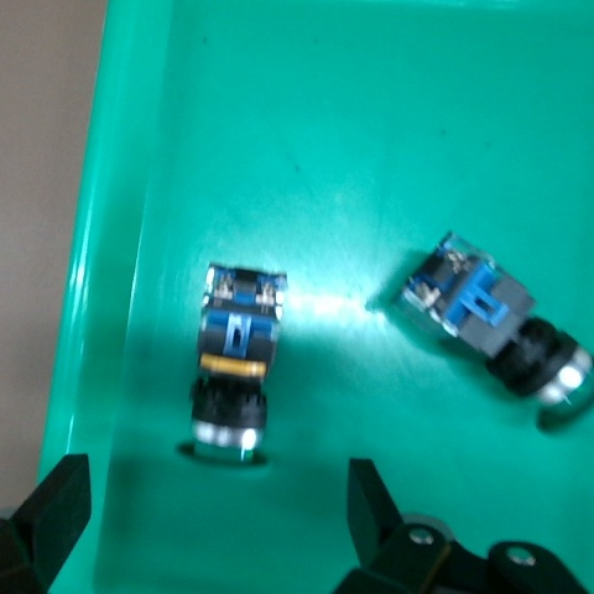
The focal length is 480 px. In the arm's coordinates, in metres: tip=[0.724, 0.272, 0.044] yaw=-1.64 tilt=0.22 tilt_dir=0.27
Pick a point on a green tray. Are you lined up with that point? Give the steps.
Green tray: at (309, 139)
Spot straight below the gripper: (236, 446)
Offset right in the image ≈ 0.035 m
Offset up in the image ≈ 0.135 m
Image right, in the arm's axes = (cos(yaw), sin(yaw)) = (cos(-1.64), sin(-1.64)) = (-0.069, -0.998)
Image up, in the arm's axes = (-sin(yaw), cos(yaw)) = (0.998, -0.069)
Move = offset right × image right + offset up × image up = 0.035 × (-0.069, -0.998) + 0.135 × (0.998, -0.069) = (0.132, -0.044) m
New position = tip + move = (0.724, 0.272) + (0.132, -0.044) = (0.856, 0.228) m
Length of the move = √(0.132² + (-0.044)²) = 0.139 m
Lined up (within 0.02 m)? 0.139 ≥ 0.02, so no
